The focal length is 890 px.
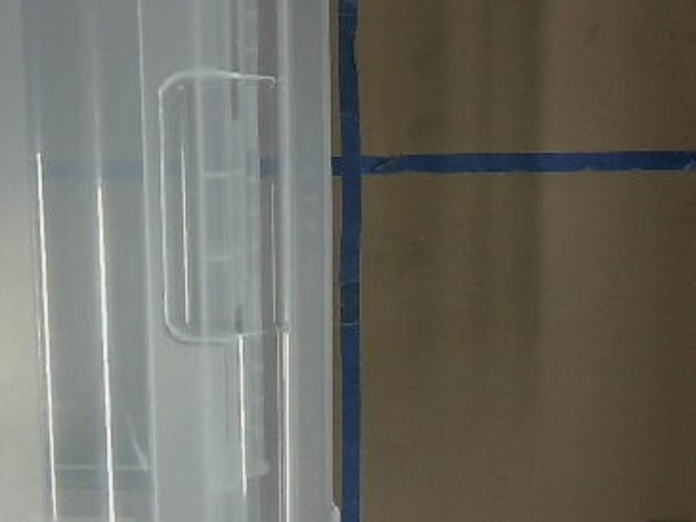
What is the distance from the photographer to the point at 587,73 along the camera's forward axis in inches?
17.98

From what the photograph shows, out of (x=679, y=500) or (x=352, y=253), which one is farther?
(x=679, y=500)

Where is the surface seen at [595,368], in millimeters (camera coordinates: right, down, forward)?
(131, 57, 484)

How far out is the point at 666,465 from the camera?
49.4 cm

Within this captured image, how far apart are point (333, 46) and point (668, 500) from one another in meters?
0.303

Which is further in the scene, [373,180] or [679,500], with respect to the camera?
[679,500]

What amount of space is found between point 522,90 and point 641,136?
66mm

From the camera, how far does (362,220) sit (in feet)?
1.525

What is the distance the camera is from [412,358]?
18.85 inches

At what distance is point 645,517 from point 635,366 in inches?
3.37

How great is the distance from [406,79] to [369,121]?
1.11 inches

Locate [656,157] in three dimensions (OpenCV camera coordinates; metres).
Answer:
(0.159, -0.053, 0.466)

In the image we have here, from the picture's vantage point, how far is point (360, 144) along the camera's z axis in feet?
1.505

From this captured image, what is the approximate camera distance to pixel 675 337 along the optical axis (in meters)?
0.482

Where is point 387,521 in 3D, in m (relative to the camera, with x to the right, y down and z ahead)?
(0.021, 0.142, 0.493)

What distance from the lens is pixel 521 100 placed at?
1.502 ft

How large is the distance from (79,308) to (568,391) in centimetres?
26.0

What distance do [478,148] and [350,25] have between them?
9.1 cm

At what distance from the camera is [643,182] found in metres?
0.467

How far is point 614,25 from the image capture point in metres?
0.453
